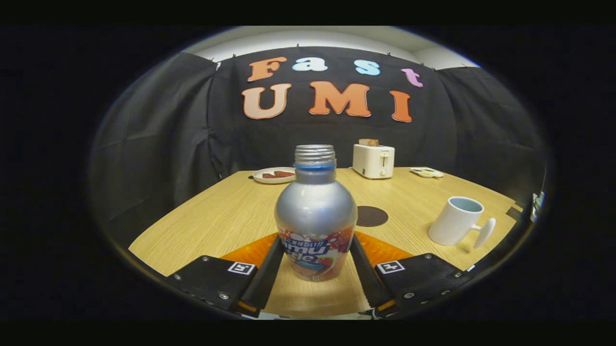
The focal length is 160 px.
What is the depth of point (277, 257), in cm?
11.3
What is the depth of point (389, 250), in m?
0.097
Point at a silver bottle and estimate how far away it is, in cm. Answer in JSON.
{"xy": [315, 211], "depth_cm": 9.8}
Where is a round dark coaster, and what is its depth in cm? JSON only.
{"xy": [373, 216], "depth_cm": 30.2}
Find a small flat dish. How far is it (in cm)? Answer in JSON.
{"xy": [427, 172], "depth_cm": 59.9}
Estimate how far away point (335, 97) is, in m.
0.676
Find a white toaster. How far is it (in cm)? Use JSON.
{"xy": [373, 160], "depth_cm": 53.6}
